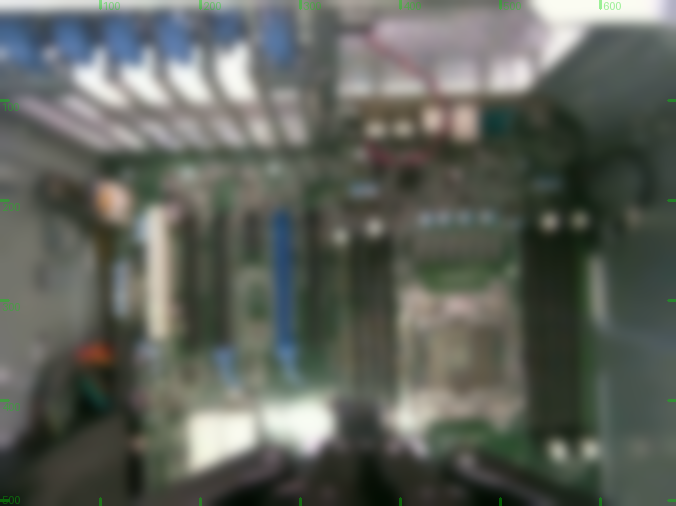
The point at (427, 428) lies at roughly 28 cm from the camera.
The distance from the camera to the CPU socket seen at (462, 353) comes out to 28 cm.
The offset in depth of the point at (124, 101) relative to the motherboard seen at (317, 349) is -8 cm.
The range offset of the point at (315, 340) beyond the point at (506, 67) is 6 cm.
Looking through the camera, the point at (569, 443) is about 27 cm away.
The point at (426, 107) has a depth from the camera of 26 cm.
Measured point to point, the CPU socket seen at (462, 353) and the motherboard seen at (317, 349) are 10 cm apart.
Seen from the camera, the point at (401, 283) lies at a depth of 28 cm.
